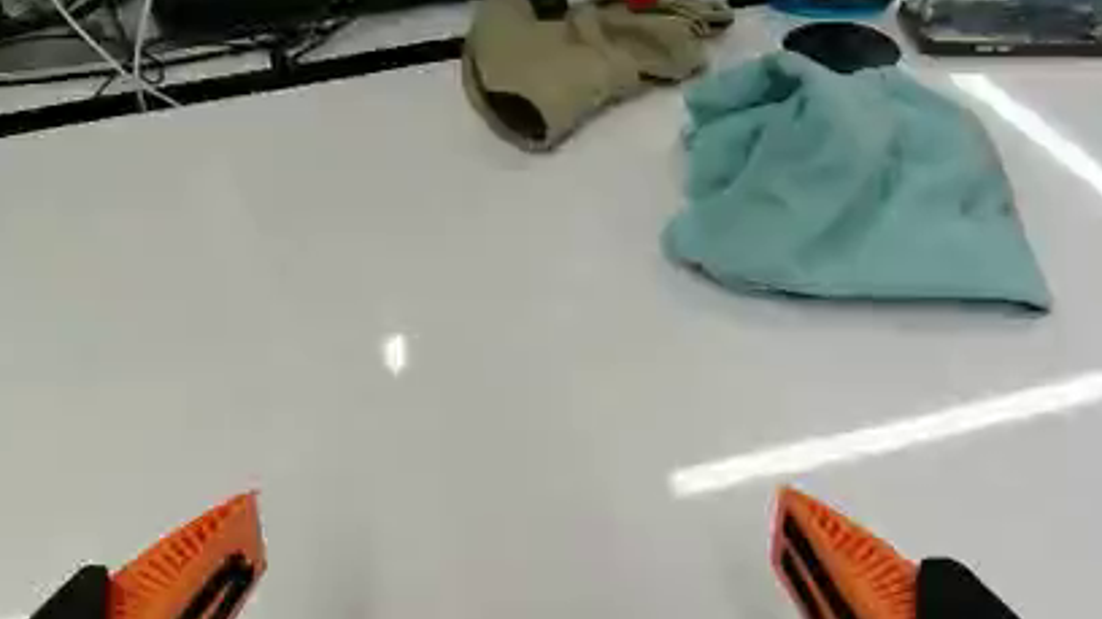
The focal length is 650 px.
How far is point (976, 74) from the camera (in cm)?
49.9
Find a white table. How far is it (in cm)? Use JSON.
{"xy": [379, 320], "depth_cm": 36.3}
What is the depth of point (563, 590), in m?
0.260
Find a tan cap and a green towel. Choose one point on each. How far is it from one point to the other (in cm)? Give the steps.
Tan cap: pixel (552, 50), depth ≈ 50.7 cm
Green towel: pixel (852, 193), depth ≈ 34.8 cm
Gap in the image plane ≈ 21.7 cm
Depth gap = 50.7 - 34.8 = 15.9 cm
Straight-line distance = √(gap in the image plane² + depth gap²) = √(21.7² + 15.9²) = 26.9 cm
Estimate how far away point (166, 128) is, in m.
0.509
